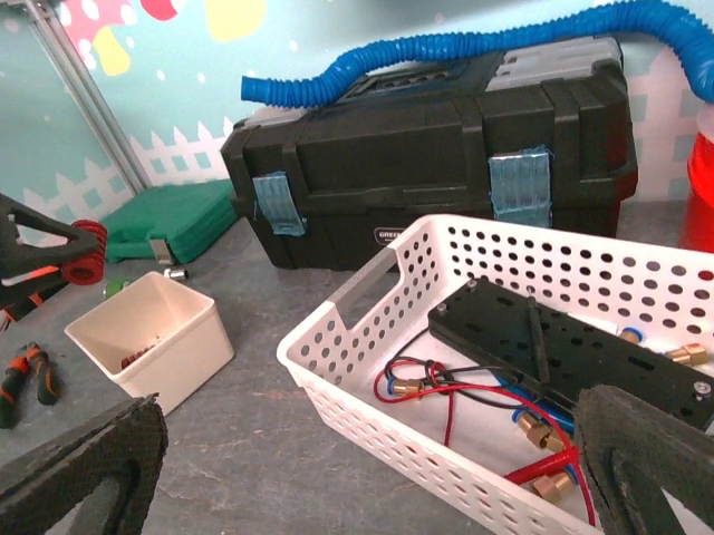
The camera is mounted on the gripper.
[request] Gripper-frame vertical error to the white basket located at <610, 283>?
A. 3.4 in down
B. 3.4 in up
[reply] A
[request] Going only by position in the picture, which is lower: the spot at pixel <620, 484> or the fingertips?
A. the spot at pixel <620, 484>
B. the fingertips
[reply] A
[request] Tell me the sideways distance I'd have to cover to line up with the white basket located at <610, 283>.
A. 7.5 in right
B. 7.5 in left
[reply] A
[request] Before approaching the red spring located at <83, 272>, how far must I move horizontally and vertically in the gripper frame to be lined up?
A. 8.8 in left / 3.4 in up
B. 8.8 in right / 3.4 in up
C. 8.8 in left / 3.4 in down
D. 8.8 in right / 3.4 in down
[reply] C
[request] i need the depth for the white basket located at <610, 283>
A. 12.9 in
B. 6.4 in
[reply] A
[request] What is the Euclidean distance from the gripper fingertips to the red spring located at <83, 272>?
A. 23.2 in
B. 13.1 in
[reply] B
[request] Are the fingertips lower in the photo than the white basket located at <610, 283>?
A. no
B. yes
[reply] B
